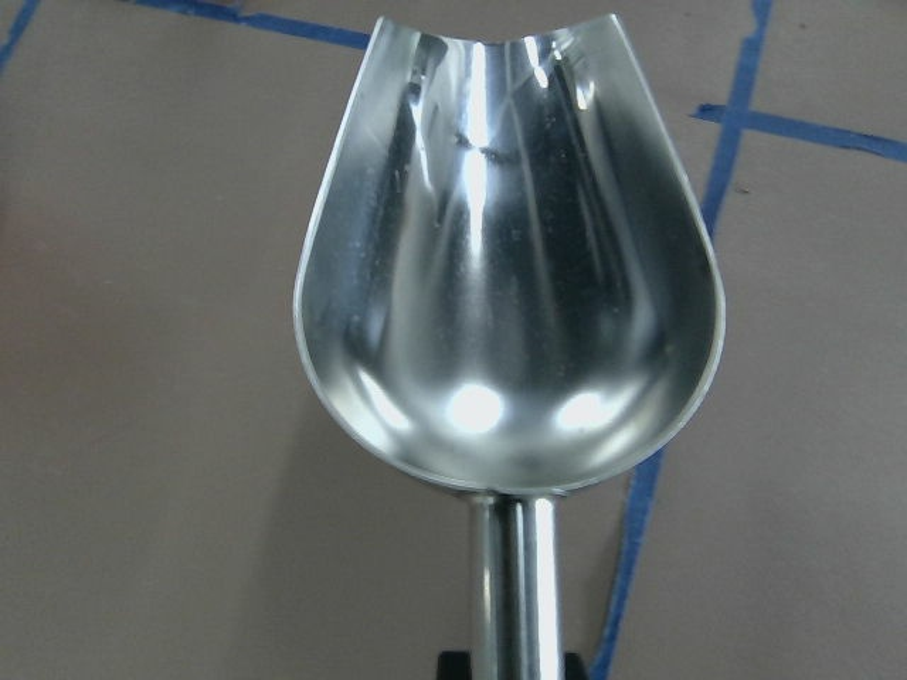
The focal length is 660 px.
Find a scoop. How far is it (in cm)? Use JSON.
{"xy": [508, 303], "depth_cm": 16.2}
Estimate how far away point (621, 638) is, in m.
0.265
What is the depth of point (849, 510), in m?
0.268
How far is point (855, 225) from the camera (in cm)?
30.0
